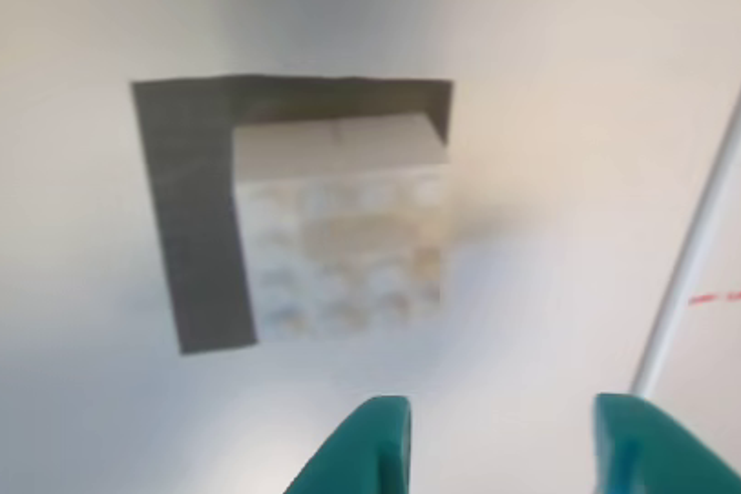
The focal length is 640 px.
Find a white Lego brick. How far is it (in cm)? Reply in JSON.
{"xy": [340, 197], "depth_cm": 8.9}
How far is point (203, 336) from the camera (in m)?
0.120
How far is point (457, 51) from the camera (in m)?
0.102
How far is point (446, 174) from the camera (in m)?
0.092
